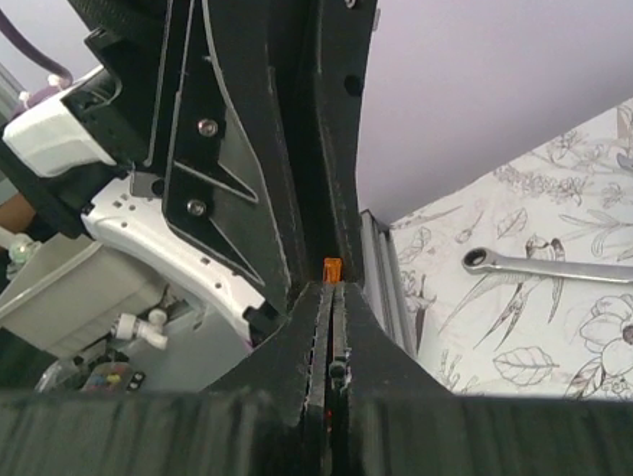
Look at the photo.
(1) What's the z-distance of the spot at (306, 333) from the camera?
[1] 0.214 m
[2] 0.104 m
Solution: 2
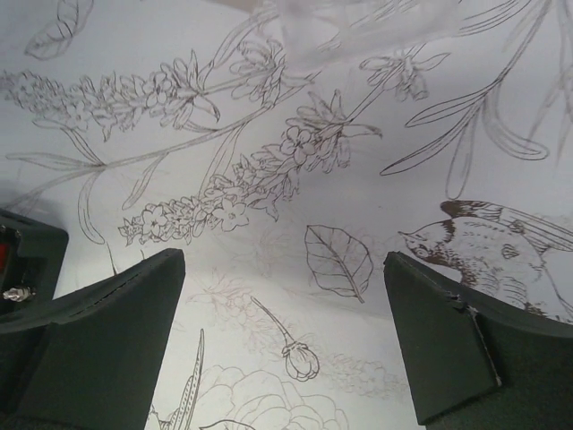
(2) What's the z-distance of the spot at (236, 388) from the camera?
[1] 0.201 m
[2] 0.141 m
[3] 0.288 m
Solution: 1
